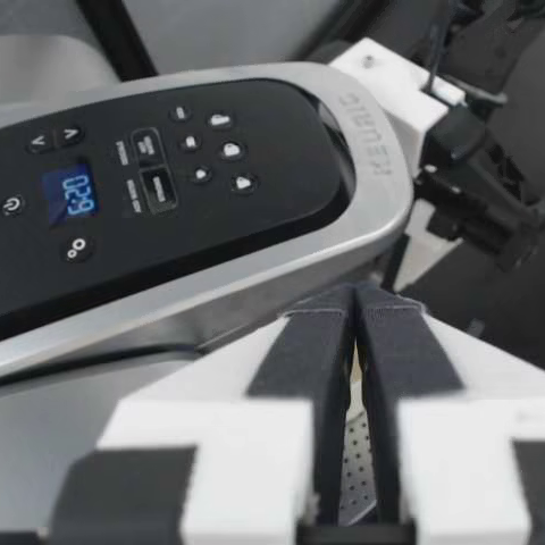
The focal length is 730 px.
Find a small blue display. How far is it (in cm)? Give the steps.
Location: (68, 187)
Opposite edges: (47, 199), (93, 187)
Size in the image = √((93 - 47)² + (199 - 187)²) = 48 px
Real size ≈ 1.7 cm
Depth = focal length × real size / size in the image = 730 × 1.7 / 48 = 25.9 cm
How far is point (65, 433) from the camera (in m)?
0.233
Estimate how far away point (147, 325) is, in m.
0.239
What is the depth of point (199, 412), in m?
0.065
